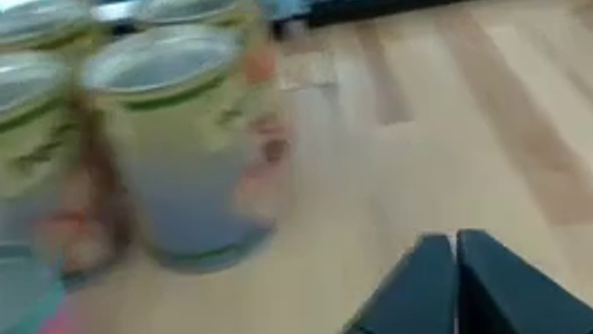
- Give me the range from the camera to point <323, 312>.
A) 6.6 inches
B) 12.5 inches
- B
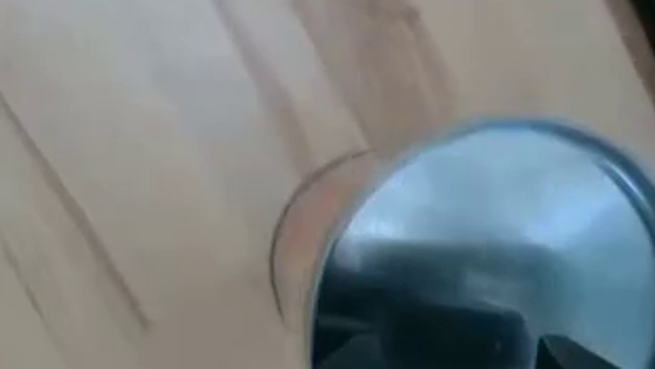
- Give me the range from the camera to point <137, 266>.
A) 7.4 inches
B) 14.8 inches
- A
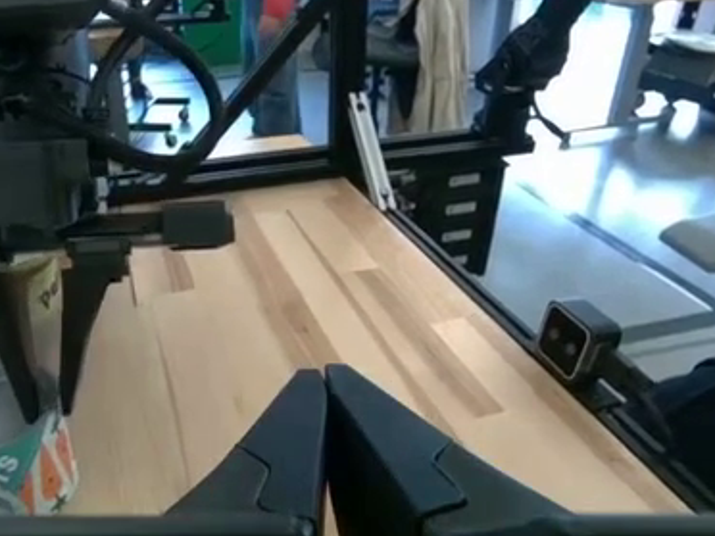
- Give me the range from the camera to point <602, 365>.
A) 37.5 inches
B) 17.6 inches
C) 25.7 inches
D) 12.1 inches
- B
